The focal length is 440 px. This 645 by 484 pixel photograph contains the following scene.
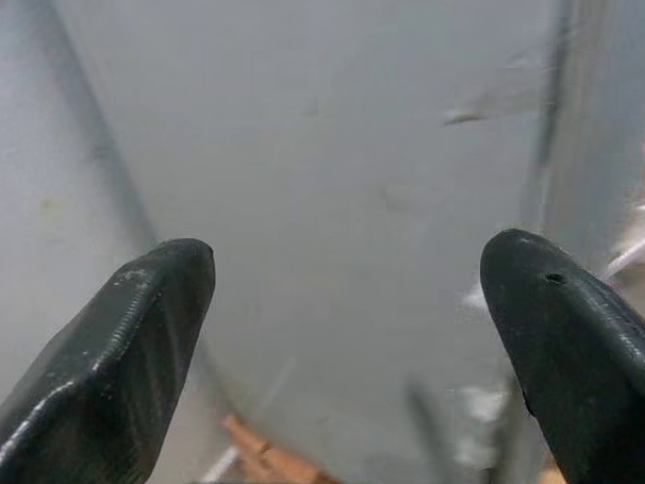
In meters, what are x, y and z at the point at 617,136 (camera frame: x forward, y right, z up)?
(0.202, 0.138, 0.049)

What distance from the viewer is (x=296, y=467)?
64.7 cm

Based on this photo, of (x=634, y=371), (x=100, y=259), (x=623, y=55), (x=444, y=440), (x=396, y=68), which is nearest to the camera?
(x=634, y=371)

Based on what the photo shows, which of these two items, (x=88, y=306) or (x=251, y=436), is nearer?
(x=88, y=306)

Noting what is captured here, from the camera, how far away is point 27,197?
1.458 feet

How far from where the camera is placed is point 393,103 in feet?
0.806

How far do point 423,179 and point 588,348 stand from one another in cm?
20.6

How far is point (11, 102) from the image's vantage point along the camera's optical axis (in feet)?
1.360

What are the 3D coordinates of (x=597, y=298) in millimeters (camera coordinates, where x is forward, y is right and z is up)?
(67, 43, -9)

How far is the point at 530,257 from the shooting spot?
0.085 metres

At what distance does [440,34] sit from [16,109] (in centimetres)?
41.3

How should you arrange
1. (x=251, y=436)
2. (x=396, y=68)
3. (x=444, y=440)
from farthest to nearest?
(x=251, y=436) → (x=444, y=440) → (x=396, y=68)

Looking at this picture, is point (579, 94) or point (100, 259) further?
point (100, 259)

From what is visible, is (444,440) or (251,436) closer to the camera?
(444,440)

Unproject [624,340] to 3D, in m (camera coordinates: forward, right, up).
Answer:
(0.061, 0.042, -0.014)

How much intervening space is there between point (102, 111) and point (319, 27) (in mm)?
272

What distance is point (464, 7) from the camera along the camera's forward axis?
20.0cm

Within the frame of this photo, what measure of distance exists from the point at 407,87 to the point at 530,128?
0.067m

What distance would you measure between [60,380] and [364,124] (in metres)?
0.234

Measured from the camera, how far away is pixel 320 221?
33.4 centimetres

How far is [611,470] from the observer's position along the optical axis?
0.205 feet

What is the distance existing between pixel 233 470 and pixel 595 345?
2.840ft

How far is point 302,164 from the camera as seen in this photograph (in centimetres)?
31.0
